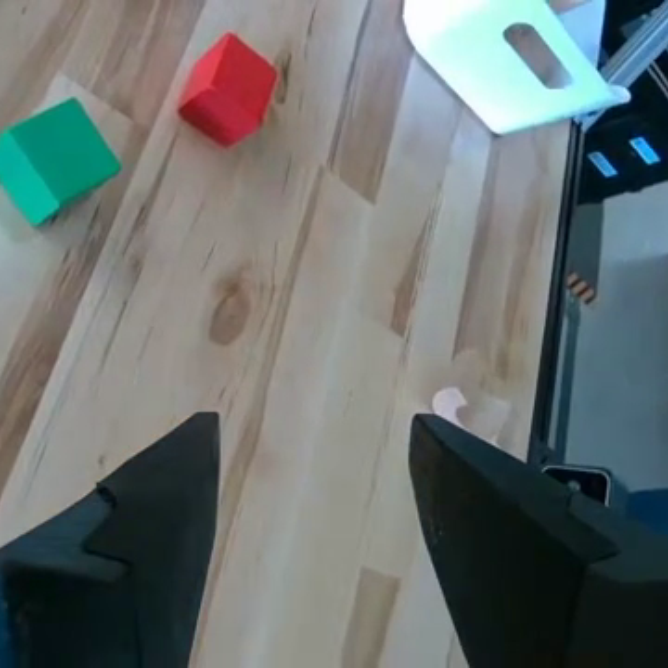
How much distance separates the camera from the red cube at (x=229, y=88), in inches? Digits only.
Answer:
10.1
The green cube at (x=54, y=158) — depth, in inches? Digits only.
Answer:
8.2
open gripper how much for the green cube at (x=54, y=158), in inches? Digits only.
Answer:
1.6
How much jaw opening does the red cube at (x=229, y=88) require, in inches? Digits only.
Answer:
1.5
